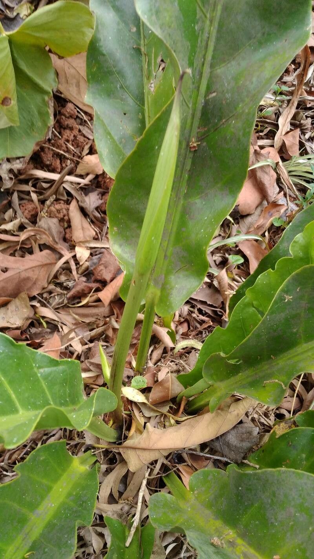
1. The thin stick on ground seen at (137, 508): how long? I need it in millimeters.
82 millimeters, roughly.
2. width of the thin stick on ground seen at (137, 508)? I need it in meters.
The thin stick on ground seen at (137, 508): about 0.004 meters.
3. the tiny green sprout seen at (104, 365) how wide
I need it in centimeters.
About 0.7 centimeters.
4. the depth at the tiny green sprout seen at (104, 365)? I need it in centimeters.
The camera is 49.6 centimeters from the tiny green sprout seen at (104, 365).
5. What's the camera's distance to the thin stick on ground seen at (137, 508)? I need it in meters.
That's 0.480 meters.
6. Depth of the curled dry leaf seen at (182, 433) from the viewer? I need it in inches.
Estimated at 19.5 inches.
